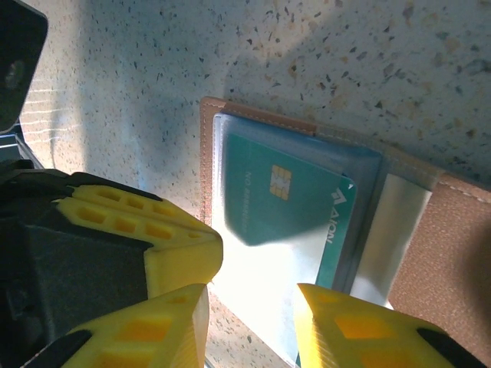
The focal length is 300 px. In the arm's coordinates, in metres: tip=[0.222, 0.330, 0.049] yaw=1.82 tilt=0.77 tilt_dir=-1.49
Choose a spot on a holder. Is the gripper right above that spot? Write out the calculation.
Holder: at (453, 261)
Going straight down, the gripper lands at: (294, 267)
Gap right in the picture ~ 0.044 m
Gap up in the picture ~ 0.019 m
Picture right, in the arm's axes = (cos(yaw), sin(yaw)) = (cos(1.82), sin(1.82)) = (-0.247, 0.969)
Picture up, in the arm's axes = (-sin(yaw), cos(yaw)) = (-0.969, -0.247)
Move = gap right * picture right + gap up * picture up = 0.044 * (-0.247, 0.969) + 0.019 * (-0.969, -0.247) = (-0.029, 0.038) m
New position = tip + move = (0.222, 0.330) + (-0.029, 0.038) = (0.193, 0.368) m
Distance to move = sqrt((-0.029)**2 + 0.038**2) = 0.048 m
Lined up (within 0.02 m)? 0.048 >= 0.02, so no
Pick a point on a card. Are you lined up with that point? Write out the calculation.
Card: at (284, 203)
Going straight down, the gripper lands at: (294, 267)
Gap right in the picture ~ -0.005 m
Gap up in the picture ~ 0.024 m
Picture right, in the arm's axes = (cos(yaw), sin(yaw)) = (cos(1.82), sin(1.82)) = (-0.247, 0.969)
Picture up, in the arm's axes = (-sin(yaw), cos(yaw)) = (-0.969, -0.247)
Move = gap right * picture right + gap up * picture up = -0.005 * (-0.247, 0.969) + 0.024 * (-0.969, -0.247) = (-0.022, -0.011) m
New position = tip + move = (0.222, 0.330) + (-0.022, -0.011) = (0.200, 0.319) m
Distance to move = sqrt((-0.022)**2 + (-0.011)**2) = 0.025 m
Lined up (within 0.02 m)? 0.025 >= 0.02, so no
